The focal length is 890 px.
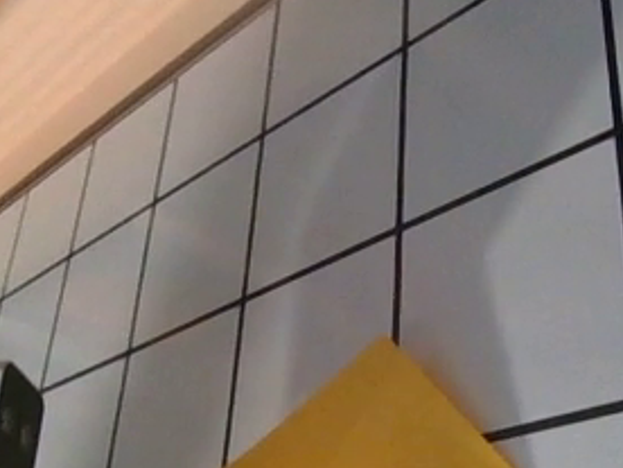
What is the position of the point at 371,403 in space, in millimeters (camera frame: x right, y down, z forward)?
(22, 61, 319)

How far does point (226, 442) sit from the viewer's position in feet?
1.301

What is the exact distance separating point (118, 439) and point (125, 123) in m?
0.251

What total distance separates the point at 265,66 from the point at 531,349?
0.910 feet

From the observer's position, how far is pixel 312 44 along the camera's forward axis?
489 millimetres

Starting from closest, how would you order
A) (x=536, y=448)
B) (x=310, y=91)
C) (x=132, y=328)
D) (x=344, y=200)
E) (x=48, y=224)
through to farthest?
(x=536, y=448), (x=344, y=200), (x=310, y=91), (x=132, y=328), (x=48, y=224)

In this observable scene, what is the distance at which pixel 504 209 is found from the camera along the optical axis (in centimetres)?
33.3

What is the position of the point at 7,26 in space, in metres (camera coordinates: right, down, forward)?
(-0.206, -0.139, 0.631)

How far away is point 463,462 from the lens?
28.6 cm

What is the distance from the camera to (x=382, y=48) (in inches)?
17.24

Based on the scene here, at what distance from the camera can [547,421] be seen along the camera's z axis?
27.7cm

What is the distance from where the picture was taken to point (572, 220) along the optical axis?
307mm

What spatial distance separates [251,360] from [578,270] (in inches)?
6.64

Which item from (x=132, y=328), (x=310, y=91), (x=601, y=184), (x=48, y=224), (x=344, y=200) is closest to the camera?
(x=601, y=184)

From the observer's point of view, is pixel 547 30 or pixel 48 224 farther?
pixel 48 224

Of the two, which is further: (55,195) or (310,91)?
(55,195)

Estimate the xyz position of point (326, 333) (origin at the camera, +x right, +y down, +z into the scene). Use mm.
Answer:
(6, 43, 378)

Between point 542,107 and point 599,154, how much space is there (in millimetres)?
39

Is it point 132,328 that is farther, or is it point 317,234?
point 132,328

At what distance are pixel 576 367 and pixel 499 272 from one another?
53mm

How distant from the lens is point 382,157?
401mm

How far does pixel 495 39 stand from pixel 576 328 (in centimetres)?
14.6

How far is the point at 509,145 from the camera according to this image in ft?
1.136
